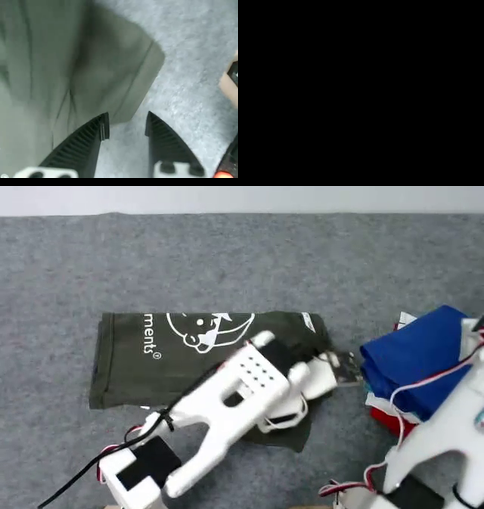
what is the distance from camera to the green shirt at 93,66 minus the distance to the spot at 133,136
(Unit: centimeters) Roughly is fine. -4
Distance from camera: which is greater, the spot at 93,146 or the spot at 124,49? spot at 124,49
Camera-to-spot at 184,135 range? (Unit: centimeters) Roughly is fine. 20
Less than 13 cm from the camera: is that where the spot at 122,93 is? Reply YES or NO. NO
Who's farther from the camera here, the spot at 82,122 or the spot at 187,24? spot at 82,122
